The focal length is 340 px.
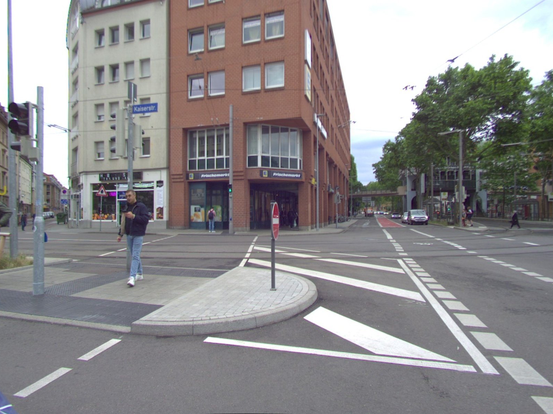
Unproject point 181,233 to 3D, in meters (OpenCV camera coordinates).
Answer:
(-6.39, 1.73, 22.73)

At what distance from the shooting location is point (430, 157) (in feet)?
174

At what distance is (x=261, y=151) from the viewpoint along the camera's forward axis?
23905mm

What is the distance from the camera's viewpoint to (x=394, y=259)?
1020cm

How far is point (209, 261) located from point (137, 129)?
4.02m

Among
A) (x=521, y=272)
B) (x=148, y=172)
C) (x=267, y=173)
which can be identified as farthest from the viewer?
(x=148, y=172)

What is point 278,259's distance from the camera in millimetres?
10167

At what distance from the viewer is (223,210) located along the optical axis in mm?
26172

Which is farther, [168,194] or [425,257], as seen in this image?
[168,194]

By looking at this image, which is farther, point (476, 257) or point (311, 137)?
point (311, 137)

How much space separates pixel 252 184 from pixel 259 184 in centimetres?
63

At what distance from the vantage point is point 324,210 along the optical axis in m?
37.0

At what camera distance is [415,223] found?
133 ft

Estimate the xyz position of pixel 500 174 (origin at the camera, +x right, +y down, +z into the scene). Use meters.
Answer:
(36.82, -5.22, 60.05)

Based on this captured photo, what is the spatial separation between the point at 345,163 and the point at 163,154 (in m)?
43.2

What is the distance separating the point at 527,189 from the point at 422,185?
16294mm

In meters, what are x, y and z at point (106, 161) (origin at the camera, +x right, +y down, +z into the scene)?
(-13.41, -3.53, 26.25)

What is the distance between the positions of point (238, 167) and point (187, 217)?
5.48 meters

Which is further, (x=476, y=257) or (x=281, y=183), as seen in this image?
(x=281, y=183)

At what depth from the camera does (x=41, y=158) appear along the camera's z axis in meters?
5.63

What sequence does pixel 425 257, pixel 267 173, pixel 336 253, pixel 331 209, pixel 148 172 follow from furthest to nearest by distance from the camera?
pixel 331 209 → pixel 148 172 → pixel 267 173 → pixel 336 253 → pixel 425 257

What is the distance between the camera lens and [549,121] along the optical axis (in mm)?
38998

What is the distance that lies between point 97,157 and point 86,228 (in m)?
5.67
